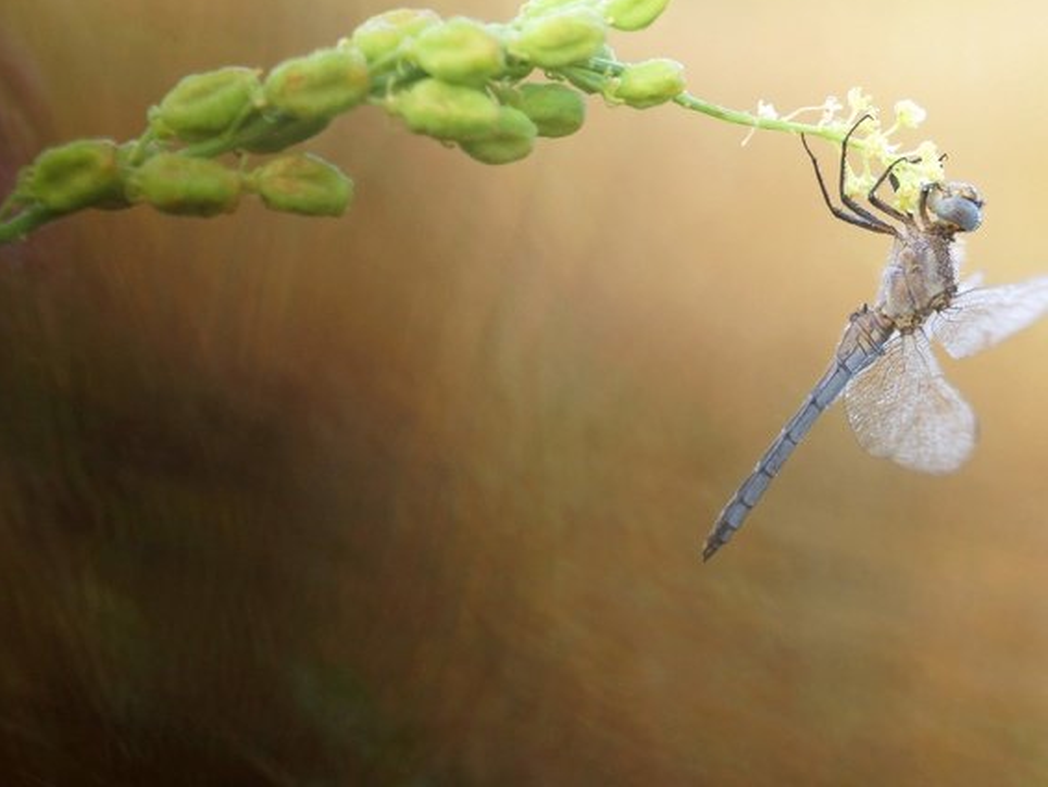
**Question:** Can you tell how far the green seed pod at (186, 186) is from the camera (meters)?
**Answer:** About 0.18 meters

